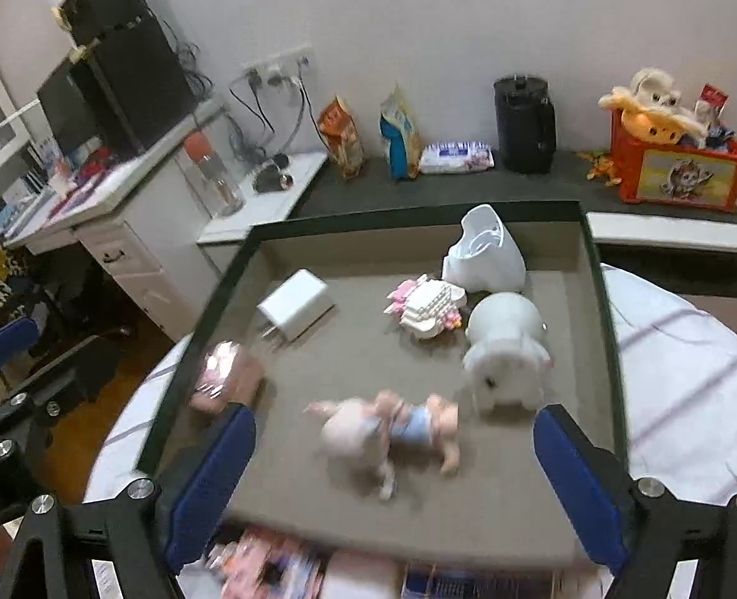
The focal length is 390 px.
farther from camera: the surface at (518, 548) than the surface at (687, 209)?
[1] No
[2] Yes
1
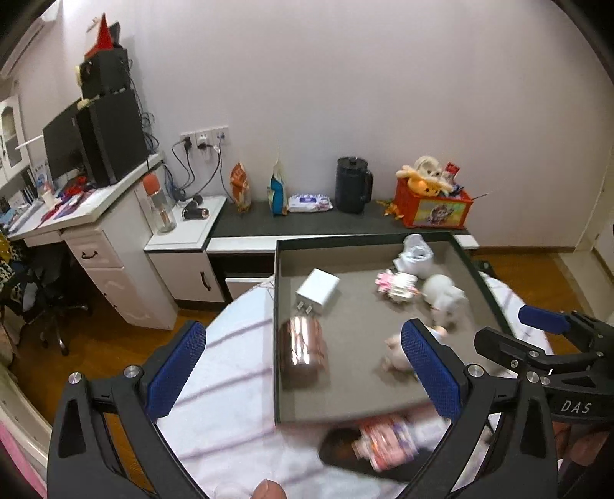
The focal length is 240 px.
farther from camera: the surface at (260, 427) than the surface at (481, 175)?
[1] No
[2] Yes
1
